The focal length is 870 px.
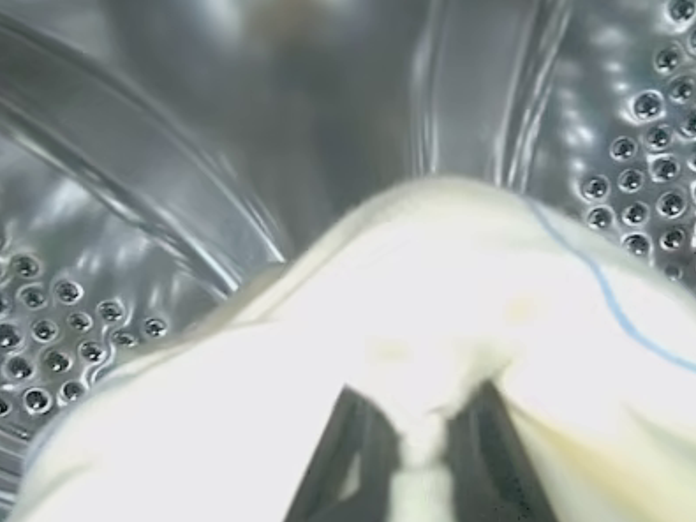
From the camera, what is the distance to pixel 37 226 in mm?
323

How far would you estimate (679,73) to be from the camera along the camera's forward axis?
0.291 m

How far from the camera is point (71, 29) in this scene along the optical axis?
29.1 centimetres

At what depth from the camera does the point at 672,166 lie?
30.0 centimetres

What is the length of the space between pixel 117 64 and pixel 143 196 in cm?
4.8

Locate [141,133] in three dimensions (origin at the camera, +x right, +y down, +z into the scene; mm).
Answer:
(-70, -44, 306)

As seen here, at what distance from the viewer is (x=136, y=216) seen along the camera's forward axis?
322 millimetres

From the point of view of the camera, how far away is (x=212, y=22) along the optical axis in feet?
0.944

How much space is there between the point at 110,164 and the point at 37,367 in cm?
8.5

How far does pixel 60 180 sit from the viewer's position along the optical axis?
1.038 feet

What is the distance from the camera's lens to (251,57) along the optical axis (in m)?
0.291

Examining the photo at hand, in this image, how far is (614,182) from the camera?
302mm

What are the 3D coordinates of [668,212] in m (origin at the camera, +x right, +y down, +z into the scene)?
(0.115, -0.017, 0.304)

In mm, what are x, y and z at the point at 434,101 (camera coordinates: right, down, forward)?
(29, -53, 291)

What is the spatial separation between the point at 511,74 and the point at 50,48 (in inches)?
6.01
